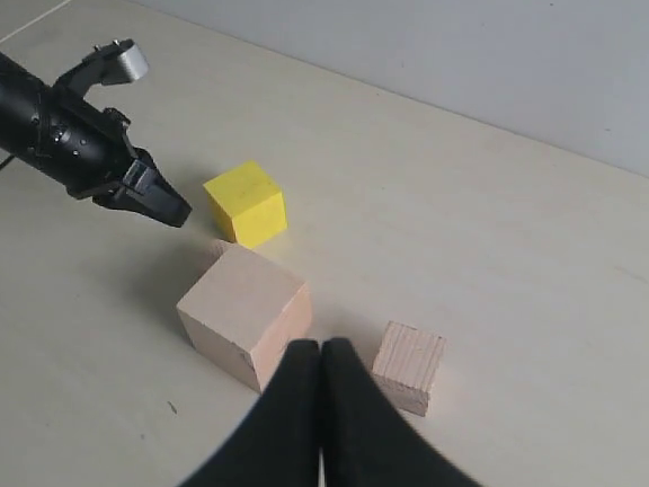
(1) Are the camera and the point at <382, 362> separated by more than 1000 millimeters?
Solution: No
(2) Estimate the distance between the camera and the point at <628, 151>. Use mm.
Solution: 623 millimeters
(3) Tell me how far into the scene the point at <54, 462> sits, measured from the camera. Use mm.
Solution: 464 millimeters
